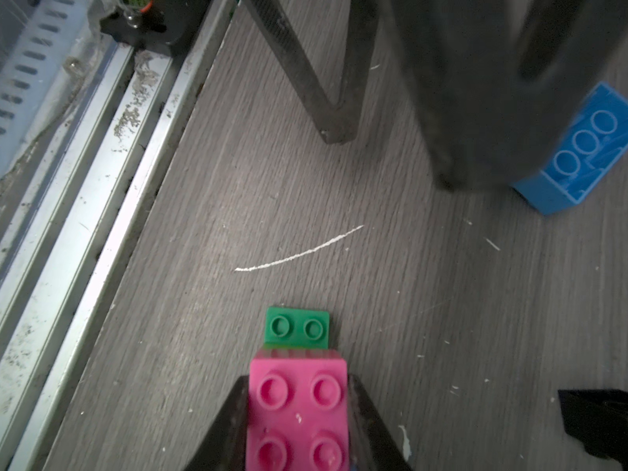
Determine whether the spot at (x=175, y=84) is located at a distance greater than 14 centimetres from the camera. yes
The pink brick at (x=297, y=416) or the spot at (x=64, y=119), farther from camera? the spot at (x=64, y=119)
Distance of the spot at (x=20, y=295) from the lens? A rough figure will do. 15 centimetres
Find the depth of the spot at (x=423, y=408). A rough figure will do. 14 centimetres
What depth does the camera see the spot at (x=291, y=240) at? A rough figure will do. 16 centimetres
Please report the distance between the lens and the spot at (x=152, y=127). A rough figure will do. 17 centimetres
